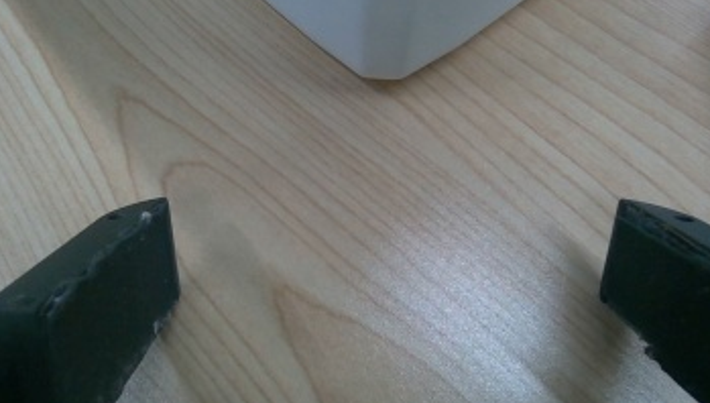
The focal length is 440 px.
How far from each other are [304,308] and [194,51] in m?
0.083

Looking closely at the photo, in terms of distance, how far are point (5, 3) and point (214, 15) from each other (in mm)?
69

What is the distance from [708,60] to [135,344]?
0.537 feet

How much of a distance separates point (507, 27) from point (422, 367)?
10.2 cm

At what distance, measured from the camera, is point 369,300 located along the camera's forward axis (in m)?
0.099

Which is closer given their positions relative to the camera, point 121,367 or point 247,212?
point 121,367

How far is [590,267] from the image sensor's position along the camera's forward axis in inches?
4.02

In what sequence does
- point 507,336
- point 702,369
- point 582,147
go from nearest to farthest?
point 702,369
point 507,336
point 582,147

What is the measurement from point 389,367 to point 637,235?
5.3 centimetres

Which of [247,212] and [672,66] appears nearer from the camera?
[247,212]

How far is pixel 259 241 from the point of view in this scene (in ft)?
0.343

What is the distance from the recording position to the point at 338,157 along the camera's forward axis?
4.48 inches

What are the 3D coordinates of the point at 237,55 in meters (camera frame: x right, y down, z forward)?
(-0.035, -0.043, 0.128)

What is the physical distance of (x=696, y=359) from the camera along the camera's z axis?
0.223 ft

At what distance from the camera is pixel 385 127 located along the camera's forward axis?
4.64 inches

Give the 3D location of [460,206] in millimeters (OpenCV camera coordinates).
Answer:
(26, 1, 108)

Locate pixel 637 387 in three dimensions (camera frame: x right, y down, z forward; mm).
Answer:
(58, 38, 92)

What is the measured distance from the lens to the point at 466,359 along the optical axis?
9.4 centimetres

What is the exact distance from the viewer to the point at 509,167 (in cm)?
11.3

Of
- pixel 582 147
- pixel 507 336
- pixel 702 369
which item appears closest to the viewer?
pixel 702 369

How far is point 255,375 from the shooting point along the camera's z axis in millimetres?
92

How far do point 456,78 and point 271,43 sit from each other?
0.055 m

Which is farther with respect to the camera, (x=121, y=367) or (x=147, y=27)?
(x=147, y=27)
